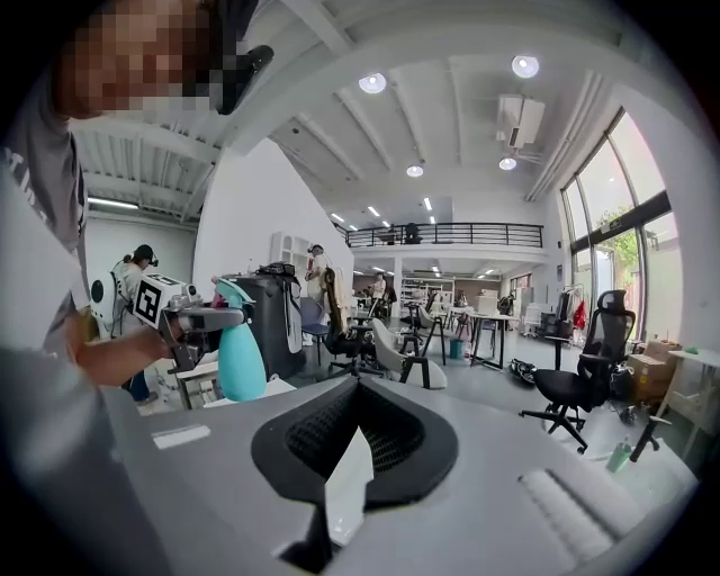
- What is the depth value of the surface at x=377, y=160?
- Somewhere near 568 centimetres.
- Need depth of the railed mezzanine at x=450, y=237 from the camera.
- It's 571 centimetres away.
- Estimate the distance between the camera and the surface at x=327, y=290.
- The surface at x=327, y=290 sits about 163 centimetres away.
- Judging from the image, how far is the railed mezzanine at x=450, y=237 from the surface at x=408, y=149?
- They're about 354 centimetres apart.
